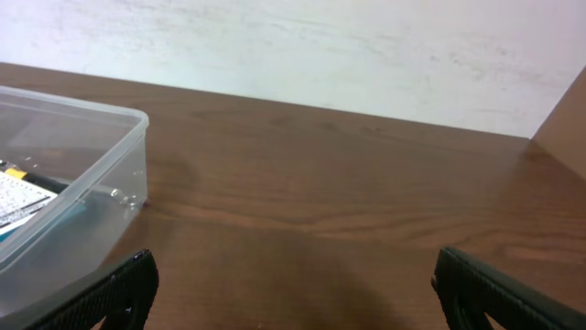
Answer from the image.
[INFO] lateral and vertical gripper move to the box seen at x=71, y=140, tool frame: 22.3 cm to the left / 3.2 cm down.
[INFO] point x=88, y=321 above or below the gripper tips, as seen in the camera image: Below.
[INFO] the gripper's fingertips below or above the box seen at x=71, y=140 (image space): Below.
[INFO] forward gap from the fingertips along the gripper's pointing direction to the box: 20.8 cm.
